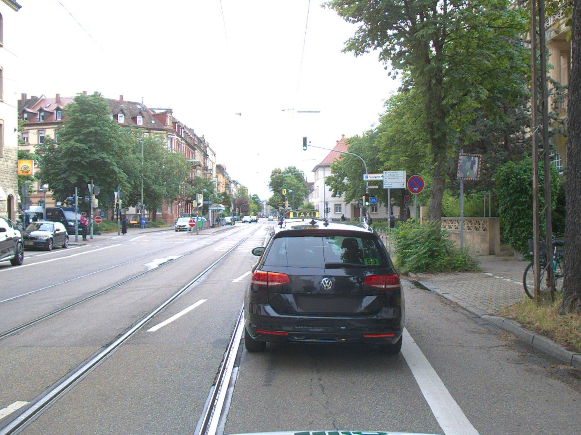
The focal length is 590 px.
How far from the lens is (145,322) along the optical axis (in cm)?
866

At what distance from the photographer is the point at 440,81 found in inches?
699

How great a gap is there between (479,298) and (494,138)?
1222cm

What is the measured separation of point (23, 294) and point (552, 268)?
10.3 m

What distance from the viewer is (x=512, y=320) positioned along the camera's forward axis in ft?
27.7

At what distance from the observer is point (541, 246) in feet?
30.2

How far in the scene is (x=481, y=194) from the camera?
27627 millimetres

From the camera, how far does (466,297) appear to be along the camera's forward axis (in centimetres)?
1169

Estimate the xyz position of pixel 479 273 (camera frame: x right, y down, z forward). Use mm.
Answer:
(5176, 1470, 15916)

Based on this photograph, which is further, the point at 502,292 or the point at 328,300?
the point at 502,292

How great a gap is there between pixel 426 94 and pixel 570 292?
9.27 m

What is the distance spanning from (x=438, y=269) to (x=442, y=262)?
0.24m

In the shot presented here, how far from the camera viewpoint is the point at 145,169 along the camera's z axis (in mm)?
69286

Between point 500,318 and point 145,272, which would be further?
point 145,272

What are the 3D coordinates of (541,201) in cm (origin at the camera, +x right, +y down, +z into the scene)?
(402, -25, 926)

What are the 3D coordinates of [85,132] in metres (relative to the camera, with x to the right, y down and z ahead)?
(-19.78, -7.89, 57.30)

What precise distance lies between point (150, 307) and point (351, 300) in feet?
17.6

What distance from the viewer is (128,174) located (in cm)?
6549

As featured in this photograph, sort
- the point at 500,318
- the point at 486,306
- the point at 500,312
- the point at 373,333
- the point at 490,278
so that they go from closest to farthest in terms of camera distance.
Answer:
the point at 373,333
the point at 500,318
the point at 500,312
the point at 486,306
the point at 490,278

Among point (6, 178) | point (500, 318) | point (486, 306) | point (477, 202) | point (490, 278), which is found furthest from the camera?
point (6, 178)

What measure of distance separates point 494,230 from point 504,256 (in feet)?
7.88

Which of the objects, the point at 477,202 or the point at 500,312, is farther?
the point at 477,202

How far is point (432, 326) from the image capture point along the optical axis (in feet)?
28.1
